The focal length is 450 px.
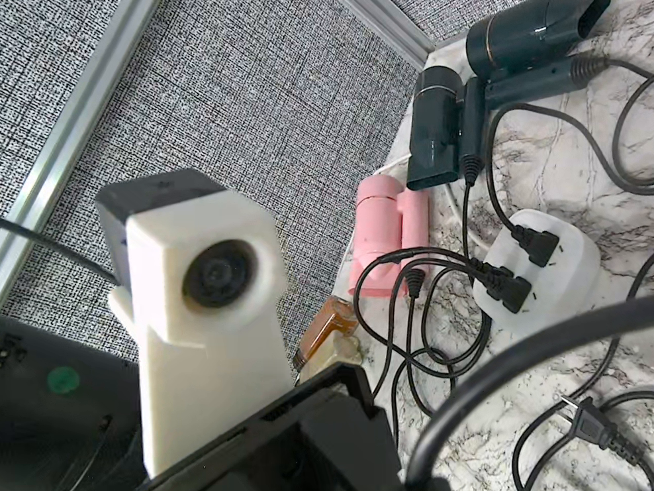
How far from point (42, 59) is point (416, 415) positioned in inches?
24.09

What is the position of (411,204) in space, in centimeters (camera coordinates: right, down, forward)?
(11.4, -5.0, 57.4)

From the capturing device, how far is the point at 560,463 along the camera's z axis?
0.30 m

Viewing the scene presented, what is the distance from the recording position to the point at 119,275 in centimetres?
13.1

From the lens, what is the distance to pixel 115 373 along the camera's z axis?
19.8 centimetres

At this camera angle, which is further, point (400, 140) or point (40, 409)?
point (400, 140)

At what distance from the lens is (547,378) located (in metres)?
0.33

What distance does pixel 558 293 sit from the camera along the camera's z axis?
323mm

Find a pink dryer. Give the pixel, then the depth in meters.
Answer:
[381,228], 0.562 meters

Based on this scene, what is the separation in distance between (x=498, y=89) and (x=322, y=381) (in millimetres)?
447

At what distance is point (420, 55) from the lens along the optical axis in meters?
0.84

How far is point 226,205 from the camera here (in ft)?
0.42

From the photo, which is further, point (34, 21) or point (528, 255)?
point (34, 21)

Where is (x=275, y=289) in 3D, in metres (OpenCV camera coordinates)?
(-0.012, 0.011, 0.117)

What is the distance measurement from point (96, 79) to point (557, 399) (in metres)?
0.65

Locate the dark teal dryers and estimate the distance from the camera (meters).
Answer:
(525, 36), 0.453 meters

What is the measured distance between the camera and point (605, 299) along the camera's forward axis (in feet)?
1.03

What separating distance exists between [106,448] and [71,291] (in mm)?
562

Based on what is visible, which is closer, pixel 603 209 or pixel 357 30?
pixel 603 209
